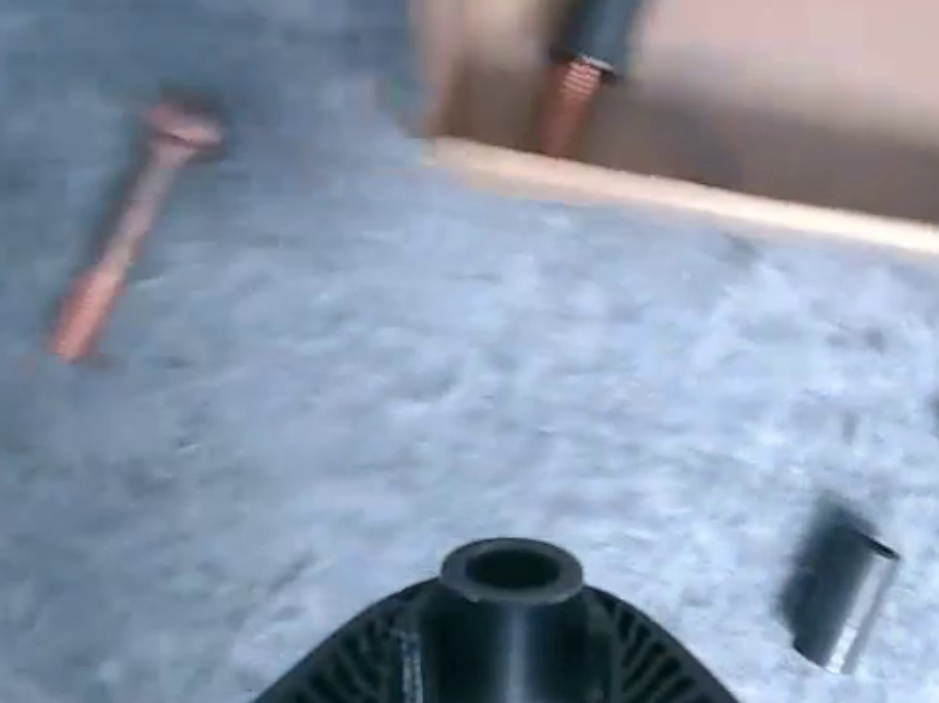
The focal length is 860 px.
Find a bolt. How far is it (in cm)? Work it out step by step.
Pixel: (185, 133)
Endpoints: (50, 342), (197, 107)
Apparent size = sqrt((197 - 50)^2 + (342 - 107)^2) = 277 px
Real size ≈ 7.0 cm
Distance from the camera = focal length * real size / apparent size = 860 * 7.0 / 277 = 21.7 cm
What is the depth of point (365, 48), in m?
0.20
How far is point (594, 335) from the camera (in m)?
0.22
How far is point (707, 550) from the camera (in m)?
0.23
